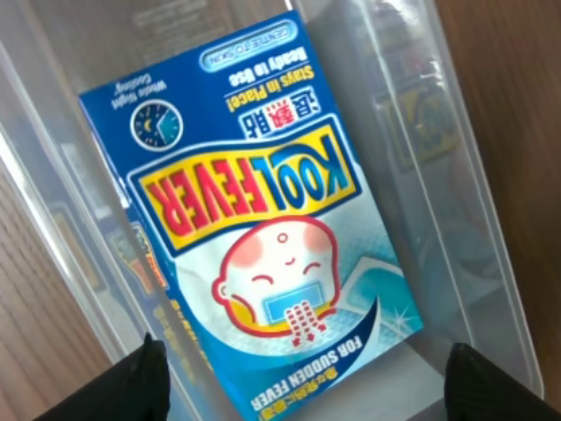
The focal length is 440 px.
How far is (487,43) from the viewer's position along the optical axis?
0.250m

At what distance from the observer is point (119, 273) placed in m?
0.220

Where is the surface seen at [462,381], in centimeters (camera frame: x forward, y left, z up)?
(8.4, -3.6, -3.4)

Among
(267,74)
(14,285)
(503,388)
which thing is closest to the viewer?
(503,388)

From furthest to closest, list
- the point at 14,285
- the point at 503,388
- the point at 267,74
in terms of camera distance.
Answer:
the point at 14,285
the point at 267,74
the point at 503,388

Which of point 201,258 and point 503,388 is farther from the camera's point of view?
point 201,258

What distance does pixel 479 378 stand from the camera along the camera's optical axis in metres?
0.076

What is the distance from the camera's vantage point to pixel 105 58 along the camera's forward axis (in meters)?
0.208

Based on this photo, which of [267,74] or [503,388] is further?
[267,74]

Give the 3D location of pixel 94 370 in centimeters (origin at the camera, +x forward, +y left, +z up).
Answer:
(22.3, 9.3, -8.1)

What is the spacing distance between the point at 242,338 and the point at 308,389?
0.043m

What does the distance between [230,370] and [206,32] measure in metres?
0.162

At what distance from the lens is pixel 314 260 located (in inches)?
8.10

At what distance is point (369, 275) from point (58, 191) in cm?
15.3

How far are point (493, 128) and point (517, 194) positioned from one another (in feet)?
0.150

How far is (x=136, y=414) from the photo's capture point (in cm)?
7.9

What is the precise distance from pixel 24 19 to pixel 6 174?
0.226 feet

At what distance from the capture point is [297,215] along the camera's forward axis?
0.201 metres

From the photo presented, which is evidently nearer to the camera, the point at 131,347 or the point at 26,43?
the point at 26,43

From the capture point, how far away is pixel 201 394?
0.776 ft

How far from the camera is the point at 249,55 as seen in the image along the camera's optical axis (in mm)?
188

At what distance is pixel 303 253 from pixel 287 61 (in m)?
0.087

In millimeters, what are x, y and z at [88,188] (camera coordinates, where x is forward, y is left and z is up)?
(213, 91, 10)
